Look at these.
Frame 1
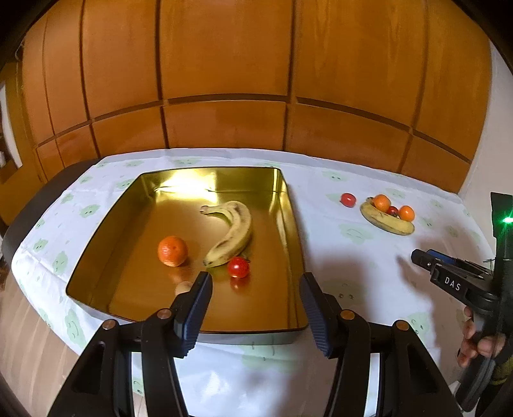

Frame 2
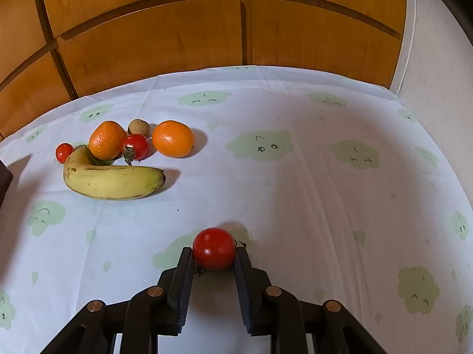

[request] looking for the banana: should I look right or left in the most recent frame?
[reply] left
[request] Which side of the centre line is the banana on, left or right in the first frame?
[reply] right
